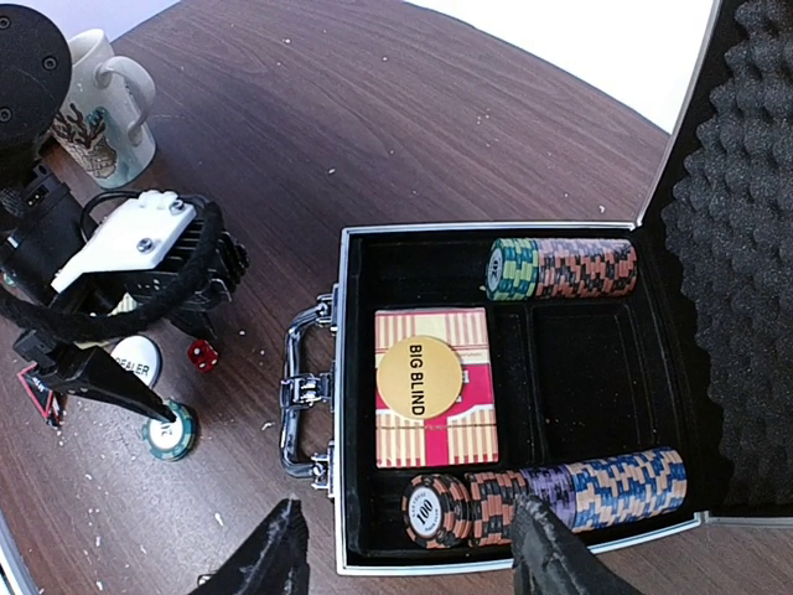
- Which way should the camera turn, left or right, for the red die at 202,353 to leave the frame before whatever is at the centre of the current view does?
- right
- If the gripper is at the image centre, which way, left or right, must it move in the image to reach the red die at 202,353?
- left
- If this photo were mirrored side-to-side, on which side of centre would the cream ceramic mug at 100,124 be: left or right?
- right
